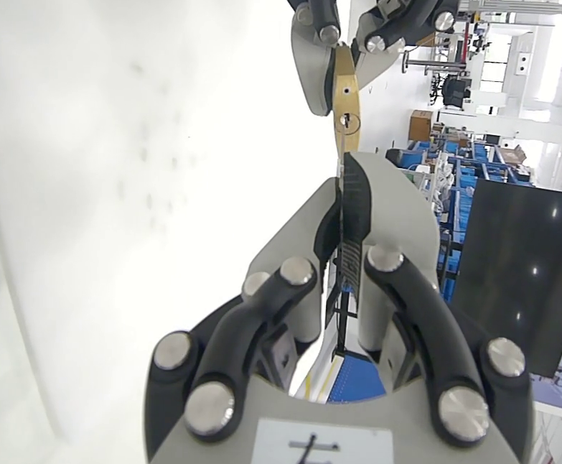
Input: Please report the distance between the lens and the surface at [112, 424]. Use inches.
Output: Maybe 9.7 in.
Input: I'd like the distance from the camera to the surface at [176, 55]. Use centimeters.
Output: Estimated at 20.4 cm.
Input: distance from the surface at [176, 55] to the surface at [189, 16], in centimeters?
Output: Around 2.7 cm, point to point.
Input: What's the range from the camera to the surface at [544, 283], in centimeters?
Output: Around 186.9 cm.
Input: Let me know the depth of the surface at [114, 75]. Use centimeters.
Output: 17.6 cm.
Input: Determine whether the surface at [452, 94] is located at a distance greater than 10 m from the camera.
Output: no
